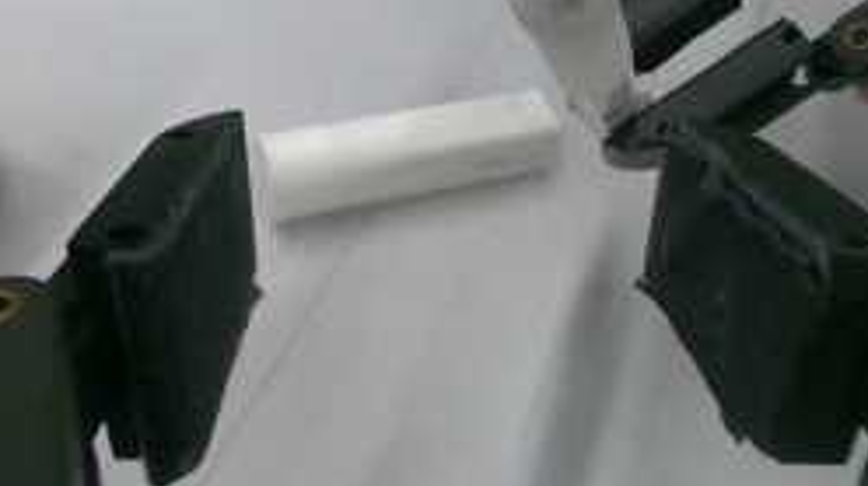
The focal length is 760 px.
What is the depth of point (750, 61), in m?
0.138
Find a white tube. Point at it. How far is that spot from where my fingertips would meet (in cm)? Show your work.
Where the fingertips would meet: at (436, 211), depth ≈ 10.8 cm
White tube: at (477, 141), depth ≈ 21.7 cm
Forward = object depth − fingertip depth = 21.7 − 10.8 = 10.9 cm
Right of the fingertips ≈ 1.7 cm
Down from the fingertips ≈ -2.5 cm
Distance = √(forward² + right² + down²) = √(10.9² + 1.7² + (-2.5)²) = 11.3 cm
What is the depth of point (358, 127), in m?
0.213
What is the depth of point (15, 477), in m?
0.058
